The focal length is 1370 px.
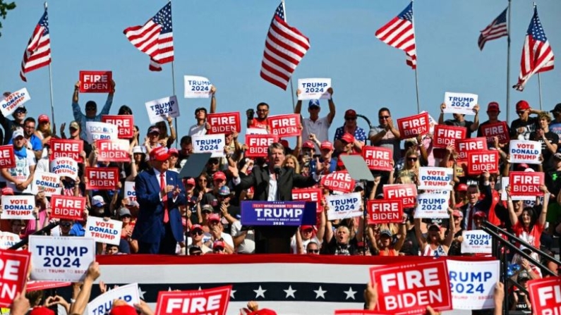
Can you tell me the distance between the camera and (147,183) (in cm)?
1812

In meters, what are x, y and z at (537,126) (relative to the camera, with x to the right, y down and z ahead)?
(4.35, -0.53, 23.25)

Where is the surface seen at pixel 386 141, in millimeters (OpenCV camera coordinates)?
(1800, -276, 23328)

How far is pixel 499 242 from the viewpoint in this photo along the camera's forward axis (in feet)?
55.6

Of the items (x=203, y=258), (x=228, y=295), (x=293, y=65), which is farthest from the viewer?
(x=293, y=65)

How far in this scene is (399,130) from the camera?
2312cm

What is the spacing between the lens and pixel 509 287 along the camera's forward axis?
1852cm

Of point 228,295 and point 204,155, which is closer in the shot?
point 228,295

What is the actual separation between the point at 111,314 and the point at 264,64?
14222 millimetres

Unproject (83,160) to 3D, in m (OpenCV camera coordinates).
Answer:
(-3.22, 0.05, 22.42)

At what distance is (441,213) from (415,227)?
0.43 meters

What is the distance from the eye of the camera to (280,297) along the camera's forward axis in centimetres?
1684

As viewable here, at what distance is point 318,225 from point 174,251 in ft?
6.91

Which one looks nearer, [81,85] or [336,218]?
[336,218]

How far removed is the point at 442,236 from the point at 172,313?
704 centimetres

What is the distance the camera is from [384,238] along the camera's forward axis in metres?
18.9

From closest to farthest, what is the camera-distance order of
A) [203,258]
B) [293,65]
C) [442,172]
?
[203,258]
[442,172]
[293,65]

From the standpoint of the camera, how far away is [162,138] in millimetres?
23250

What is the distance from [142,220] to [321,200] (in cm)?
295

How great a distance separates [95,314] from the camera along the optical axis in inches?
561

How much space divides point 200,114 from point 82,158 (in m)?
2.37

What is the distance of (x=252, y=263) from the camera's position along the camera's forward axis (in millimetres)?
16875
